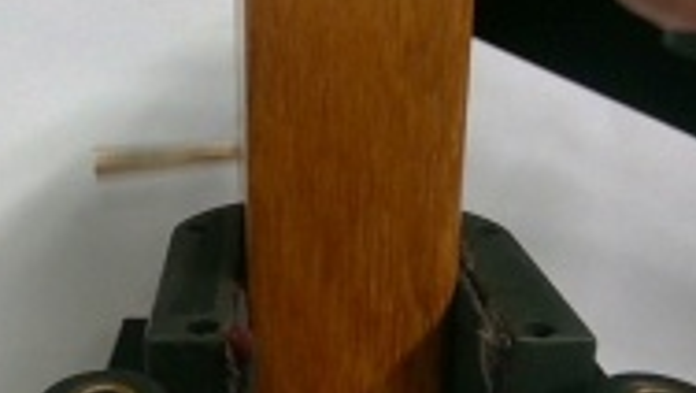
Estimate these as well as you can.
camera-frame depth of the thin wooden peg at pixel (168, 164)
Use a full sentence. The thin wooden peg at pixel (168, 164) sits 12.1 in from the camera.
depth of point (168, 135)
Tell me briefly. Point (168, 135) sits 12.7 in from the camera.
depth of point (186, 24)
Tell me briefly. Point (186, 24) sits 15.4 in from the camera.
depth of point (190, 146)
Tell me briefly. Point (190, 146) sits 12.6 in from the camera.
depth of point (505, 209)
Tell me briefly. Point (505, 209) sits 13.8 in from the camera.
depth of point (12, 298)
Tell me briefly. Point (12, 298) sits 9.3 in from the camera.
